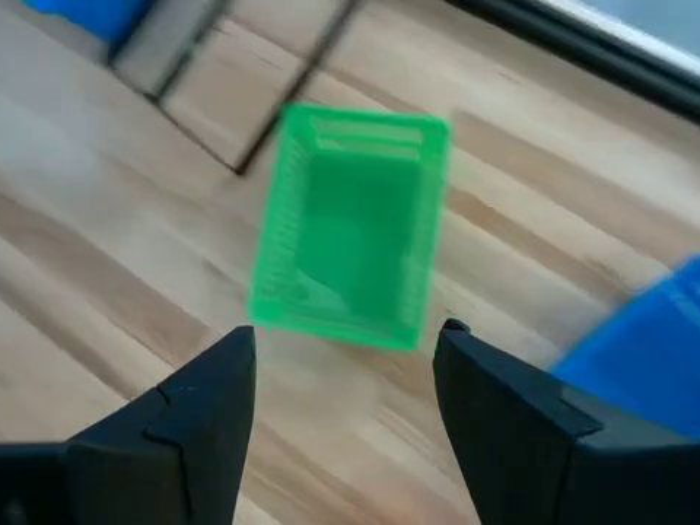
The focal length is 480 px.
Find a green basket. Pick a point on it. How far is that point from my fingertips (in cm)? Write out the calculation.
Where the fingertips would meet: at (350, 344), depth ≈ 10.9 cm
Green basket: at (347, 242), depth ≈ 36.8 cm
Forward = object depth − fingertip depth = 36.8 − 10.9 = 25.9 cm
Right of the fingertips ≈ 2.3 cm
Down from the fingertips ≈ -3.5 cm
Total distance = √(forward² + right² + down²) = √(25.9² + 2.3² + (-3.5)²) = 26.2 cm
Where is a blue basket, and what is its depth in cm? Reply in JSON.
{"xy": [668, 362], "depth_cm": 32.2}
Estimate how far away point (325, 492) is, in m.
0.35
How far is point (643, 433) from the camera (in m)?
0.06
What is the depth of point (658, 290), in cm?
28.6
